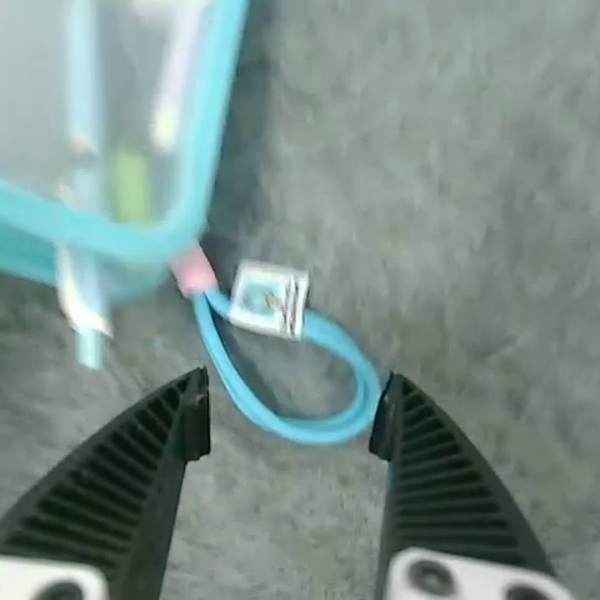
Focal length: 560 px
Q1. Looking at the picture, what's the actual width of the small white tag? No need to be exact. Reply in plain English.
A1. The small white tag has a width of 3 cm.

Q2. How far from the camera would you say the small white tag is? No need to be exact. Reply in plain English.
A2. From where the picture was taken, the small white tag is about 23 cm away.

